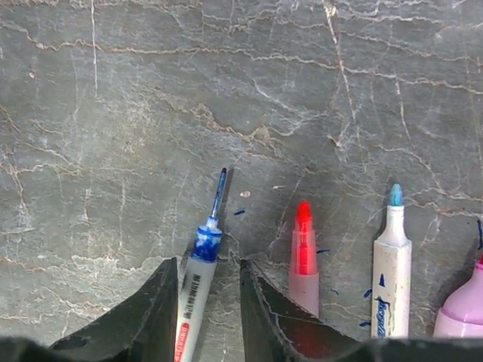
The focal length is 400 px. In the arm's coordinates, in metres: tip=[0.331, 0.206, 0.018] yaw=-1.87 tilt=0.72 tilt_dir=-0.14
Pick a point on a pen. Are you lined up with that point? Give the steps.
Pen: at (390, 303)
Where the gripper would land if lowered vertically: (210, 264)
Error right in the image ≈ 0.065 m
Error up in the image ≈ -0.009 m
Image right, in the arm's axes = (cos(yaw), sin(yaw)) = (cos(-1.87), sin(-1.87)) = (-0.295, -0.956)
Image up, in the arm's axes = (-sin(yaw), cos(yaw)) = (0.956, -0.295)
Move = error right * image right + error up * image up = 0.065 * (-0.295, -0.956) + (-0.009) * (0.956, -0.295) = (-0.028, -0.059) m
Goal = tip + move = (0.331, 0.206) + (-0.028, -0.059) = (0.303, 0.147) m
Length of the move = sqrt((-0.028)^2 + (-0.059)^2) = 0.065 m
Lined up (within 0.02 m)? 0.065 >= 0.02, so no
